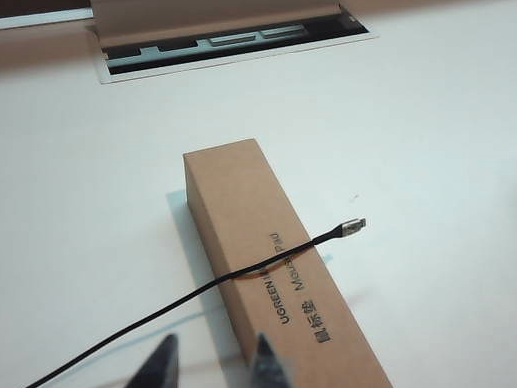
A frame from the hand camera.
Tell the distance of the fingers tips to the cardboard box located at [247, 221].
24.4 cm
